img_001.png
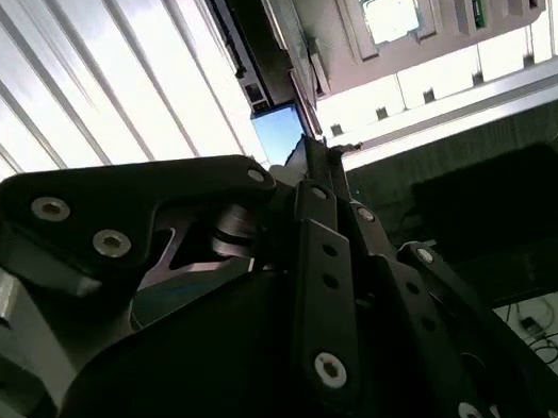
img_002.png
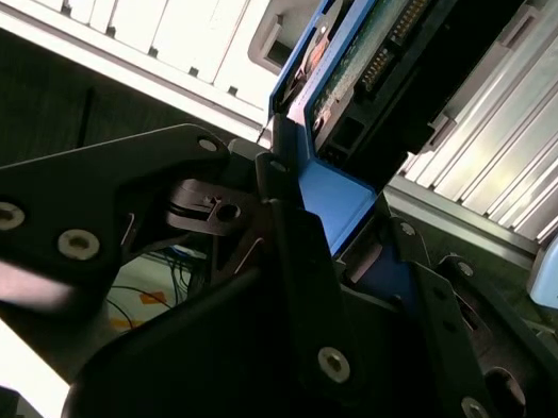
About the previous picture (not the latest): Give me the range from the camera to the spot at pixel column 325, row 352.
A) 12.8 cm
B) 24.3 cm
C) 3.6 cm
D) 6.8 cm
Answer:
D
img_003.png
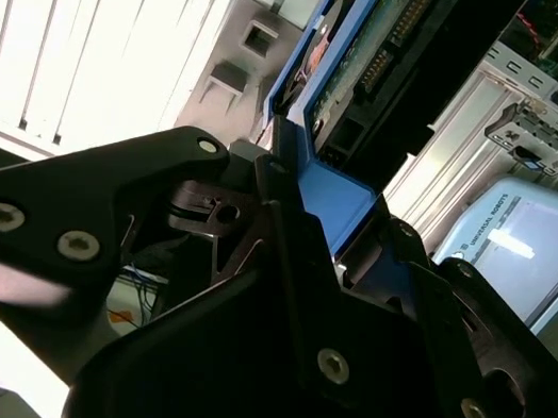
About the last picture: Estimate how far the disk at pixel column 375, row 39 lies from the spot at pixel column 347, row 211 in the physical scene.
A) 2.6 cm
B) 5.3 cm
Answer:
B
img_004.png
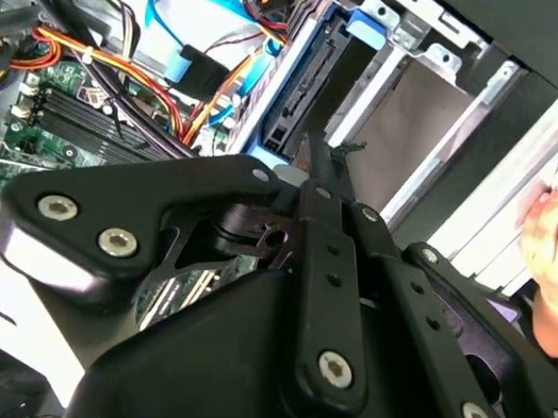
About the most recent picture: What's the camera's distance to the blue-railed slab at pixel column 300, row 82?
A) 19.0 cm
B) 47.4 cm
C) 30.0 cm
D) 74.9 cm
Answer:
A
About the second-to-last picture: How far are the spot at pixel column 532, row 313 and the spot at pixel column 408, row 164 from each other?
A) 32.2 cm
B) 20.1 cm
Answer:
A
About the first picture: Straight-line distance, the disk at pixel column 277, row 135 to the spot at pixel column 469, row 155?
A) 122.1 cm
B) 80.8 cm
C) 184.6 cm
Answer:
A
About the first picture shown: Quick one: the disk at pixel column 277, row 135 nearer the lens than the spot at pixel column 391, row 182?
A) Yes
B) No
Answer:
A
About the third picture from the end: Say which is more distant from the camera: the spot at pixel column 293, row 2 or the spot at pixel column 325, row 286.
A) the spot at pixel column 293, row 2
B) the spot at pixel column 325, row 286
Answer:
A
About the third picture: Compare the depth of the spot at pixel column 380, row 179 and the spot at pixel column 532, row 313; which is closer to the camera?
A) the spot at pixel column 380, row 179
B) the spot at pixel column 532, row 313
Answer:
A
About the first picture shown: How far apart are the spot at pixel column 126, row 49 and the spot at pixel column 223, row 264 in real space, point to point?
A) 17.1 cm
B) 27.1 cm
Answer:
B
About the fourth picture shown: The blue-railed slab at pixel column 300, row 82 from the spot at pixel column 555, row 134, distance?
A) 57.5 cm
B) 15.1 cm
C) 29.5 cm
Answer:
C
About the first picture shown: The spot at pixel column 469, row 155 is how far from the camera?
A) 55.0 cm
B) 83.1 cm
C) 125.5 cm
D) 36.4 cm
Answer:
C
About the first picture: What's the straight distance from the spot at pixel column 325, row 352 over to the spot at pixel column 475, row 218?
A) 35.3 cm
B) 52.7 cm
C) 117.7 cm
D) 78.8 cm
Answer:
C
